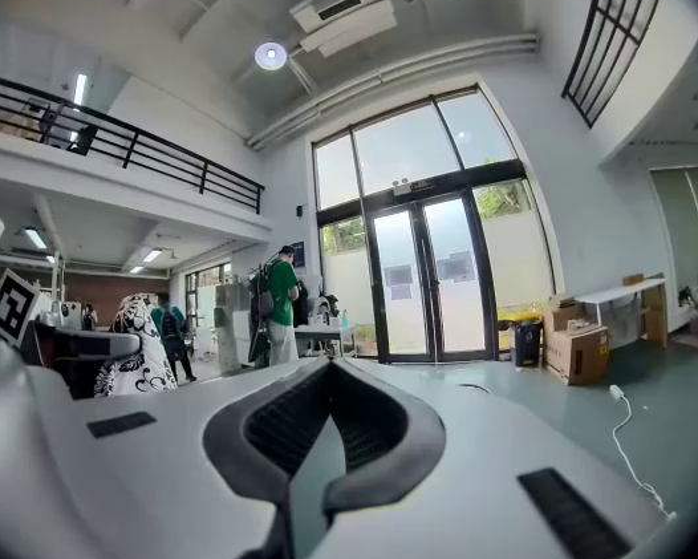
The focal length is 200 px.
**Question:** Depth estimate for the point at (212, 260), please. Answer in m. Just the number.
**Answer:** 4.53

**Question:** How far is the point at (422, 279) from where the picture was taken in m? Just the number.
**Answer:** 2.73

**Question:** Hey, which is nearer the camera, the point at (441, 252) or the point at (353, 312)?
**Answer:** point at (441, 252)

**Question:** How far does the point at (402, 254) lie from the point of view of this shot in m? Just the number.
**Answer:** 2.86

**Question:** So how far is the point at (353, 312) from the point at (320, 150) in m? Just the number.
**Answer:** 3.21

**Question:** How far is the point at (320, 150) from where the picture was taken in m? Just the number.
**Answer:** 3.54

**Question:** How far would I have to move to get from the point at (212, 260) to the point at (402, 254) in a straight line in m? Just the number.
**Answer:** 4.62

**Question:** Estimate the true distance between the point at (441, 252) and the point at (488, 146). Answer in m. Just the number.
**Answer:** 1.81

